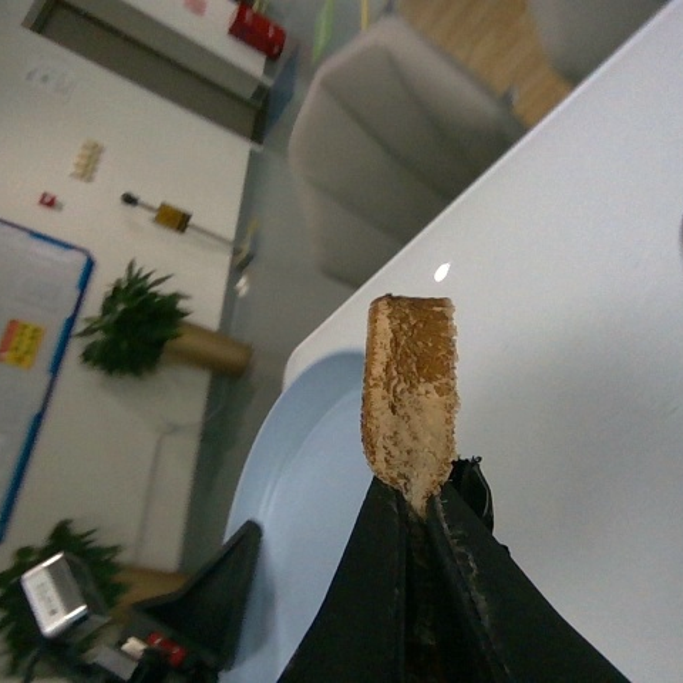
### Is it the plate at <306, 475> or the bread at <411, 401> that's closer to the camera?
The bread is nearer the lens.

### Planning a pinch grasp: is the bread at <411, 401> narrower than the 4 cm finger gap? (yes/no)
Yes

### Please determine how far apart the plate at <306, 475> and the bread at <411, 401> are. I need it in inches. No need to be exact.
It comes to 9 in.

